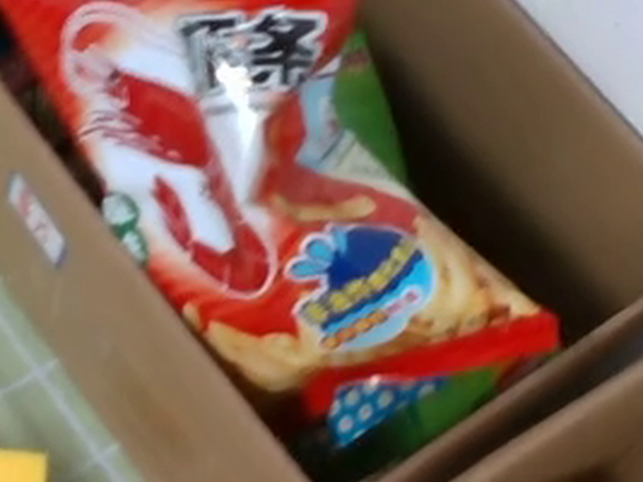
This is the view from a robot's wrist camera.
**Report the depth value at pixel 420,365.**
19.9 inches

**Tell me how much more distant pixel 10,254 is than pixel 198,345.**
3.8 inches

**Depth estimate for pixel 509,261, please.**
26.4 inches

**What's the 3D distance pixel 610,410 to pixel 198,345?**
5.7 inches

**ok so pixel 610,410 and pixel 463,184, which one is further away from the camera in this shot**
pixel 463,184

**What's the camera's distance to pixel 217,100?**
18.2 inches

**Based on this photo, what's the distance between pixel 420,365 and pixel 509,261?**
6.9 inches

**Can you measure pixel 10,254 to pixel 463,184?**
8.4 inches

